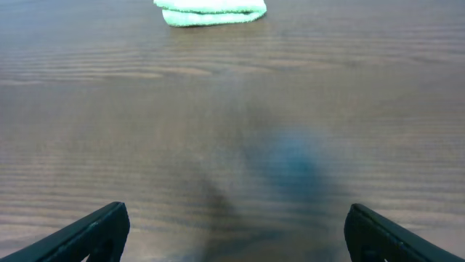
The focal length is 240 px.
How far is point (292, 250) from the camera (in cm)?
17.4
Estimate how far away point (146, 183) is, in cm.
21.2
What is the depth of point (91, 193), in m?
0.210
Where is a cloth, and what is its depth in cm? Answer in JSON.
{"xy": [186, 13], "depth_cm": 32.9}
